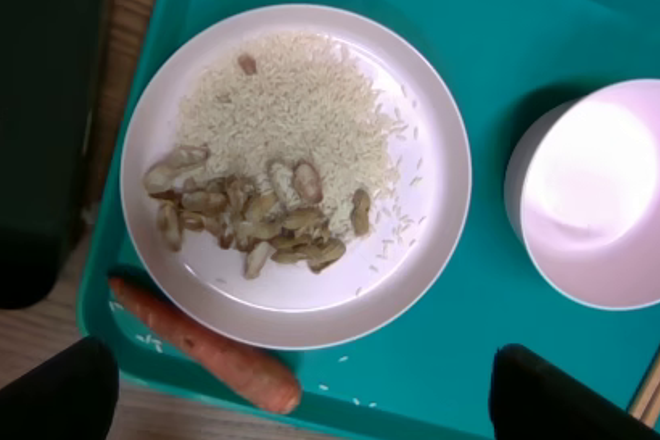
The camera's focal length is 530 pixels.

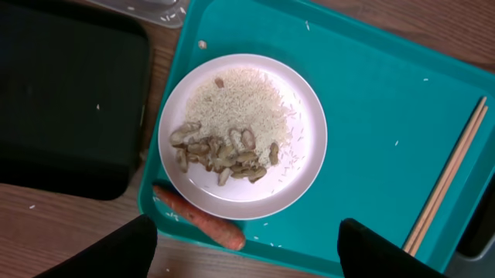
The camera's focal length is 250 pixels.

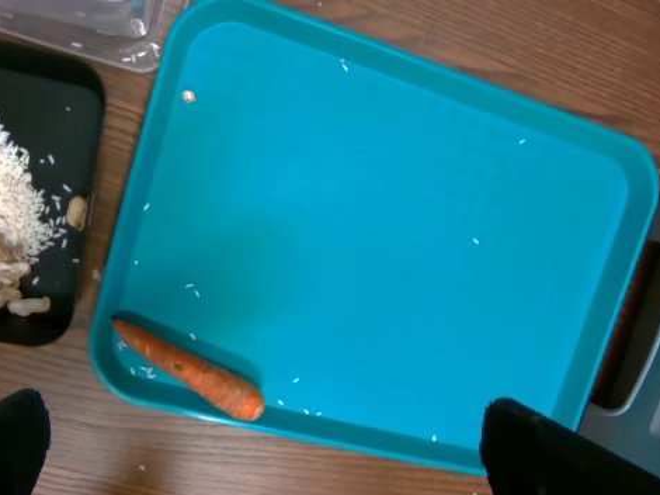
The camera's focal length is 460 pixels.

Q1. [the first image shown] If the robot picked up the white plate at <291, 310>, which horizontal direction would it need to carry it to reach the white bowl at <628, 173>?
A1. Right.

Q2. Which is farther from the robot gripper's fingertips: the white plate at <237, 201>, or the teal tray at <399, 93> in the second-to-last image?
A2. The teal tray.

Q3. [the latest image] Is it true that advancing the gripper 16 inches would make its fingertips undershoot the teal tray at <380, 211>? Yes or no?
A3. No.

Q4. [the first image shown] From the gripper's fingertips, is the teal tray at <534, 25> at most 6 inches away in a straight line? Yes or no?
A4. No.

